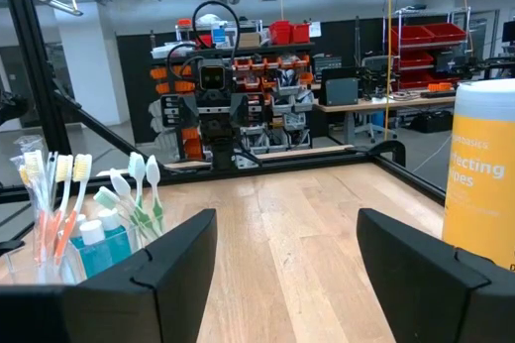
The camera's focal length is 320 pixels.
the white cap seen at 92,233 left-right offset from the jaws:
left 190 millimetres
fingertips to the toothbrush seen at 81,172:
320 millimetres
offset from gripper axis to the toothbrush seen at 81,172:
left 206 millimetres, down 76 millimetres
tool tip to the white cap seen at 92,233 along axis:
203 millimetres
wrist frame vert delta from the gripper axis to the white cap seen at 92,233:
down 136 millimetres
